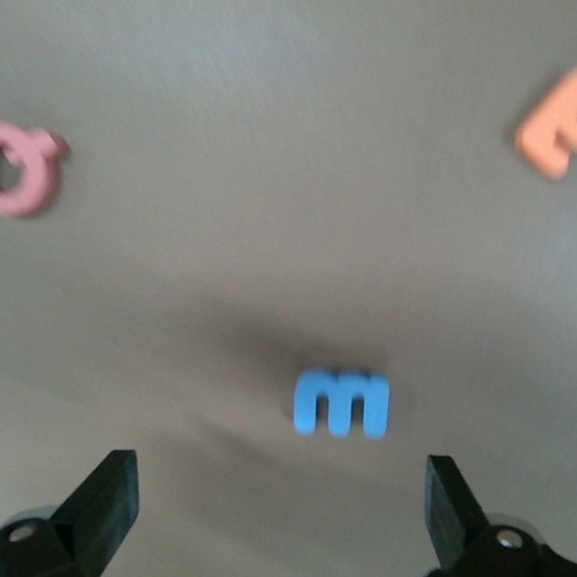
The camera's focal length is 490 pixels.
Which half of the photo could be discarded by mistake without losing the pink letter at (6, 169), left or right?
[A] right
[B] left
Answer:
A
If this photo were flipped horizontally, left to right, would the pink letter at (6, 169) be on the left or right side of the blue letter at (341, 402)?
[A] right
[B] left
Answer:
A
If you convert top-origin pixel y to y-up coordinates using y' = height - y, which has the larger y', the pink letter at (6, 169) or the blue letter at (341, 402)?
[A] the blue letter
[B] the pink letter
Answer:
B
